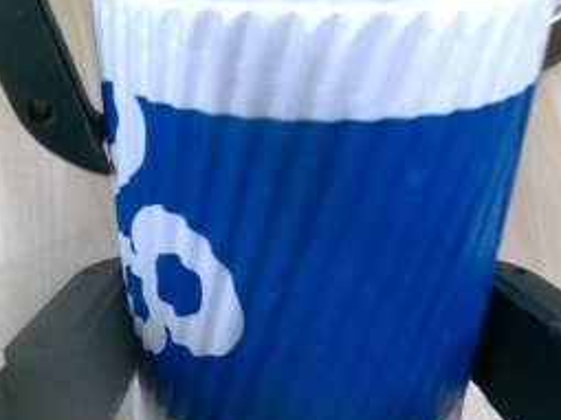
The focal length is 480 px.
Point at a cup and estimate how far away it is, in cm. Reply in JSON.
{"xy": [317, 113], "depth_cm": 5.1}
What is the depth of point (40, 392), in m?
0.063
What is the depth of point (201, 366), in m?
0.068
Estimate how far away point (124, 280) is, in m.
0.085
